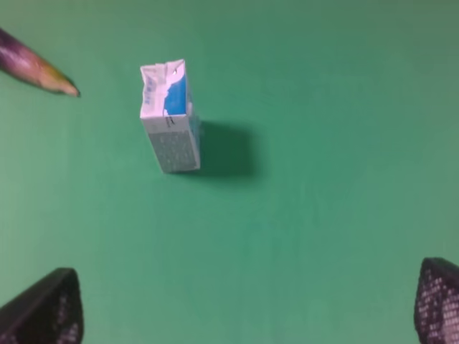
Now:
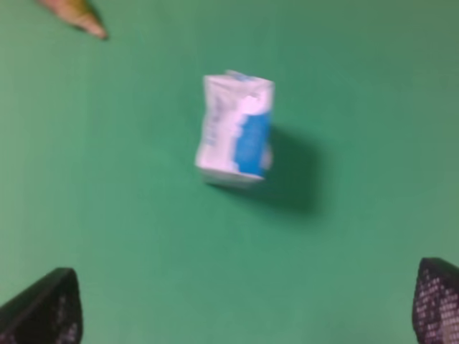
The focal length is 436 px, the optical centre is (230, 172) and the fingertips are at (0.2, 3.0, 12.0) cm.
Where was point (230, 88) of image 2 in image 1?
[157, 70]
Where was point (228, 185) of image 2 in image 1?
[183, 170]
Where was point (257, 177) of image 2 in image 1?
[184, 115]
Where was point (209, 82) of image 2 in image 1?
[141, 70]
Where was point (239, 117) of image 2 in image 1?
[167, 87]
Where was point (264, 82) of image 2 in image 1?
[180, 61]
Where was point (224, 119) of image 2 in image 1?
[155, 89]
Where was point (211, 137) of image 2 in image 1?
[146, 99]
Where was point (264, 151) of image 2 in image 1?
[187, 101]
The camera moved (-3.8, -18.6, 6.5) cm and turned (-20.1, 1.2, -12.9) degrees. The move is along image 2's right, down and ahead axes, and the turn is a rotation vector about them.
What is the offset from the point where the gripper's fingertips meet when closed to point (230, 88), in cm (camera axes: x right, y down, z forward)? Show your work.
In image 1: (157, 70)
Lens distortion: small
Without the rotation = (157, 70) rotated by (20.1, -1.2, 12.9) degrees = (182, -132)
Disparity in y = -132 - 88 = -220 px
Pixels from centre = -132 - 172 = -304 px
Depth = (focal length * move down - pixels from centre * move ahead) / disparity = (436 * (-18.6) - (-304) * 6.5) / (-220) = (-8109.6 - (-1976)) / (-220) = -6133.6 / (-220) = 27.9 cm
Right of the camera = (x - centre x) * depth / focal length = (230 - 230) * 27.9 / 436 = 0.0 cm
Down from the camera = (y - centre y) * depth / focal length = (88 - 172) * 27.9 / 436 = -5.4 cm
Offset = (right, down, depth) - fingertips = (0.0, -5.4, 27.9) - (0.2, 3.0, 12.0) = (-0.2, -8.4, 15.9) cm
Is that point where the fingertips would close? no
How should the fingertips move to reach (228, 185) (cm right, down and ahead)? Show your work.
In image 1: (183, 170)
Lens distortion: small
Without the rotation = (183, 170) rotated by (20.1, -1.2, 12.9) degrees = (190, -1)
Disparity in y = -1 - 185 = -186 px
Pixels from centre = -1 - 172 = -173 px
Depth = (focal length * move down - pixels from centre * move ahead) / disparity = (436 * (-18.6) - (-173) * 6.5) / (-186) = (-8109.6 - (-1124.5)) / (-186) = -6985.1 / (-186) = 37.6 cm
Right of the camera = (x - centre x) * depth / focal length = (228 - 230) * 37.6 / 436 = -0.2 cm
Down from the camera = (y - centre y) * depth / focal length = (185 - 172) * 37.6 / 436 = 1.1 cm
Offset = (right, down, depth) - fingertips = (-0.2, 1.1, 37.6) - (0.2, 3.0, 12.0) = (-0.4, -1.9, 25.6) cm
Is that point where the fingertips would close? no
